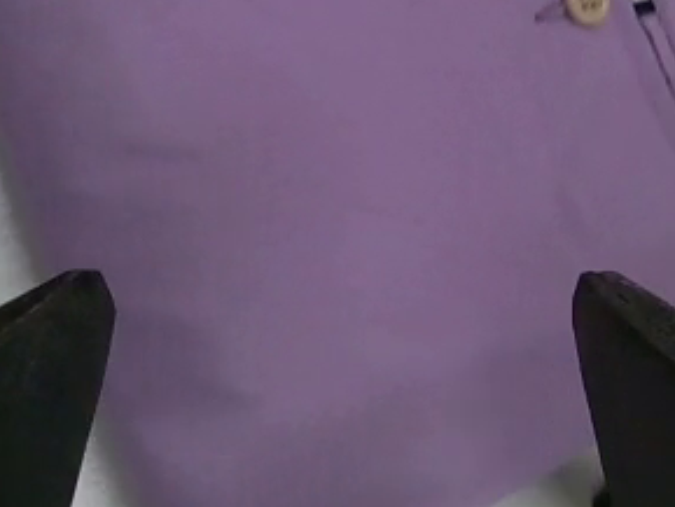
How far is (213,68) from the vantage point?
0.21 m

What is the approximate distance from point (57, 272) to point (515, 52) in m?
0.13

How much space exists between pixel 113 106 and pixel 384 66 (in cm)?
7.0

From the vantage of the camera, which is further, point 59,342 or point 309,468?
point 309,468

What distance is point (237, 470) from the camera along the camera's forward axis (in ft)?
0.69

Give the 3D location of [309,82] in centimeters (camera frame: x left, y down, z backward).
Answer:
(0.7, -4.2, -22.4)

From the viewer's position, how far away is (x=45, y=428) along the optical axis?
12.5cm

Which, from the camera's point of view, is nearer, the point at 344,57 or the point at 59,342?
the point at 59,342

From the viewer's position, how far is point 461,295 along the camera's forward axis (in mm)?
234

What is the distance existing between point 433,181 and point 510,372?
0.05 metres

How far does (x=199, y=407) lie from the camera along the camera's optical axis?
0.21 metres

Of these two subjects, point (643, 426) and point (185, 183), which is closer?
point (643, 426)

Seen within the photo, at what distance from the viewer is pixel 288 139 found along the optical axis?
0.22 metres

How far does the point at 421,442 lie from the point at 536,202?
0.07 m

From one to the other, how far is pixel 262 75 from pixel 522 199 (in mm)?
79

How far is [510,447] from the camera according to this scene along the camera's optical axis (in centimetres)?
23.8

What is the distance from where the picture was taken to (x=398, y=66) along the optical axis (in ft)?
0.77

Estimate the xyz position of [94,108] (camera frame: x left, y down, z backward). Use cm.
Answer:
(5.4, -3.3, -20.6)

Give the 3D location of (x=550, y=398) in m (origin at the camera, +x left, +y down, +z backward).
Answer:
(-0.056, 0.038, -0.243)

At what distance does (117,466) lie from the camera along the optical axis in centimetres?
22.2
